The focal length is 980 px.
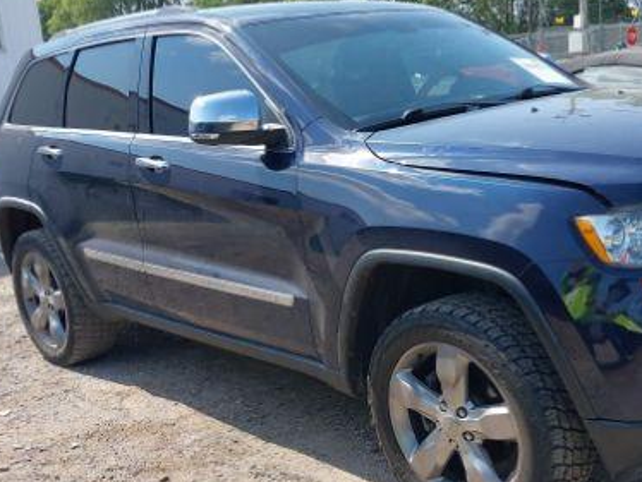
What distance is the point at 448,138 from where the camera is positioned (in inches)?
129

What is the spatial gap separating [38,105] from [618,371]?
384cm

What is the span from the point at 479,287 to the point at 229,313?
128 cm

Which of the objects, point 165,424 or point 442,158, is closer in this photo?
point 442,158

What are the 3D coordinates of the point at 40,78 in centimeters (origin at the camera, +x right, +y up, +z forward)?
(-155, 90, 556)

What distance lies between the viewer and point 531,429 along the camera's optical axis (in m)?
2.91

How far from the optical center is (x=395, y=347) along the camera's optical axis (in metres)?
3.28

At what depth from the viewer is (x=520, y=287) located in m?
2.84

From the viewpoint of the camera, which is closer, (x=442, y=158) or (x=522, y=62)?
(x=442, y=158)

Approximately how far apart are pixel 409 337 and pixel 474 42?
180 centimetres

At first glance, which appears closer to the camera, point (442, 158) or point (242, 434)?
point (442, 158)

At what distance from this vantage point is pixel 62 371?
570 centimetres

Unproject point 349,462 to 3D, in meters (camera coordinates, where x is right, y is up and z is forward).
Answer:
(0.12, -0.92, 4.01)

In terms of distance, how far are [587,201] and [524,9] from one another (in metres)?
76.4

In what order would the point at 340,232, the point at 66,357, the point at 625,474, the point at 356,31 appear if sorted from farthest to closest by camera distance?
the point at 66,357
the point at 356,31
the point at 340,232
the point at 625,474

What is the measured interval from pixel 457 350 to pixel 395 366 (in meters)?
0.29

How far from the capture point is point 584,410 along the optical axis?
2807 millimetres

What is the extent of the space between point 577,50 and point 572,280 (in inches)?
1028

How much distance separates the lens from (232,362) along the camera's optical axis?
215 inches

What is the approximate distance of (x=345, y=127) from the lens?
3.58 meters

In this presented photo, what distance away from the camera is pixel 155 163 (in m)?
4.33

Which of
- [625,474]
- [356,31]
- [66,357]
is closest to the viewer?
[625,474]

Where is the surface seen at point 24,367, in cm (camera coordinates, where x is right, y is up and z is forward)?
(-174, -75, 586)
